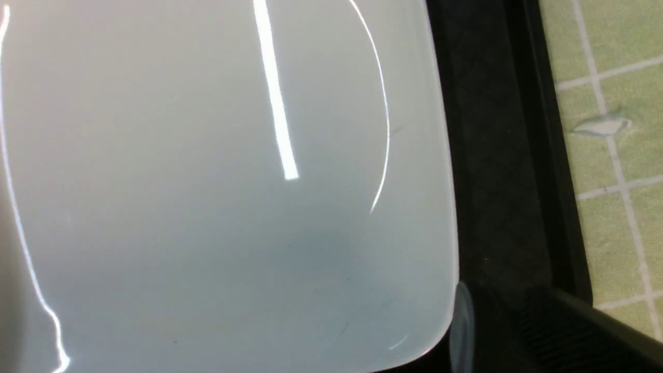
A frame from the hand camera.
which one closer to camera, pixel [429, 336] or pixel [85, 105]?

pixel [429, 336]

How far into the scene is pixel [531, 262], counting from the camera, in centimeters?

20.2 cm

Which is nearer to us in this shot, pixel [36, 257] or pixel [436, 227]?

pixel [436, 227]

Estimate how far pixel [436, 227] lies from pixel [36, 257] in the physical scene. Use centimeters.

20.5 cm

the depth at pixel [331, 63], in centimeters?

21.5 cm

